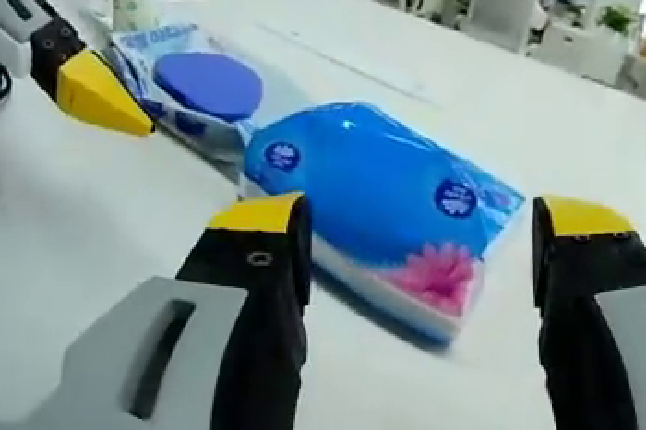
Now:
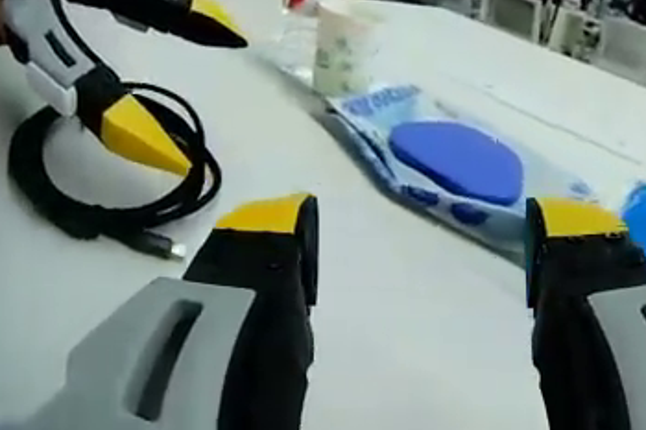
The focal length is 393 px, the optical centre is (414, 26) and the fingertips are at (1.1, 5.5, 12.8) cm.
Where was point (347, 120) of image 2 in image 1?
[120, 51]
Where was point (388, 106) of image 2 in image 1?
[165, 41]
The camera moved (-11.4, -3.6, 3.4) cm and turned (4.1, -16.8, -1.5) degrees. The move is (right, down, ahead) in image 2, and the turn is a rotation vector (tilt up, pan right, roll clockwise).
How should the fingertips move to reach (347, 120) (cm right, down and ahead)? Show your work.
Same point in image 1: (120, 51)
Lens distortion: too large to triangulate
Depth by eye ~ 29.1 cm
Right of the camera ~ -5.1 cm
Down from the camera ~ 7.2 cm
From the fingertips = (right, down, depth) - fingertips = (-5.1, 7.2, 29.1) - (1.1, 5.5, 12.8) = (-6.2, 1.7, 16.3) cm
Between the fingers? no
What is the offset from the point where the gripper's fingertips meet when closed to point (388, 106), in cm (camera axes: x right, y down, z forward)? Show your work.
Same point in image 1: (165, 41)
Lens distortion: too large to triangulate
Depth by eye ~ 33.6 cm
Right of the camera = (x - centre x) * depth / focal length = (388 - 414) * 33.6 / 393 = -2.2 cm
Down from the camera = (y - centre y) * depth / focal length = (106 - 26) * 33.6 / 393 = 6.8 cm
From the fingertips = (right, down, depth) - fingertips = (-2.2, 6.8, 33.6) - (1.1, 5.5, 12.8) = (-3.3, 1.3, 20.8) cm
Between the fingers? no
